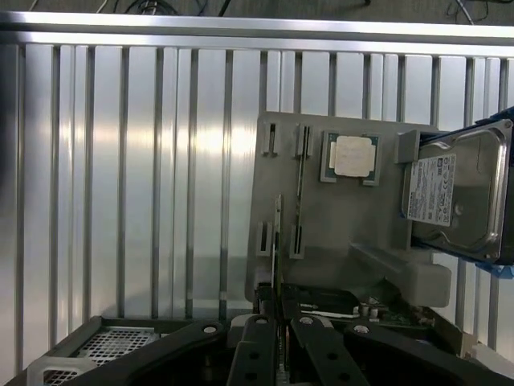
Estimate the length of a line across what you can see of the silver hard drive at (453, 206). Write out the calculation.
Real span ≈ 10.3 cm
Endpoints: (450, 252), (460, 130)
Span in the image = √((460 − 450)² + (252 − 130)²) = 122 px
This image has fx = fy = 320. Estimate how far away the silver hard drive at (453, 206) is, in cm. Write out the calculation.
Distance from the camera = focal length × real span / span in the image = 320 × 10.3 / 122 = 27.0 cm
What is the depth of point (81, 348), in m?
0.310
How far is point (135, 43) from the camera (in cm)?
36.0
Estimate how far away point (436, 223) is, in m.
0.280
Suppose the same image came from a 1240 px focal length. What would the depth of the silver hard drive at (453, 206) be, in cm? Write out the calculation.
Distance from the camera = focal length × real span / span in the image = 1240 × 10.3 / 122 = 104.7 cm
